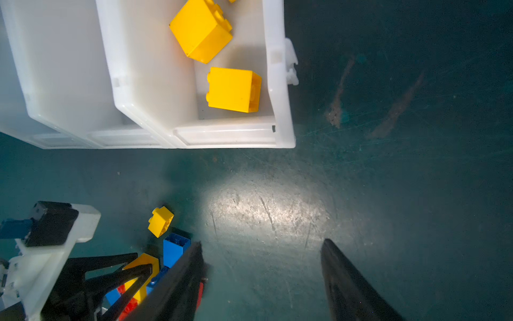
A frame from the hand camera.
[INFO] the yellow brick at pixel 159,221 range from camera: 236 millimeters
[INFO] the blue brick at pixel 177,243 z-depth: 236 millimeters
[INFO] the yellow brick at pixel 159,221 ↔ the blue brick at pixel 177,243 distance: 36 millimeters
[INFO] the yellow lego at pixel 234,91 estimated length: 46 millimeters
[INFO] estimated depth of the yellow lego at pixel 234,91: 153 millimeters
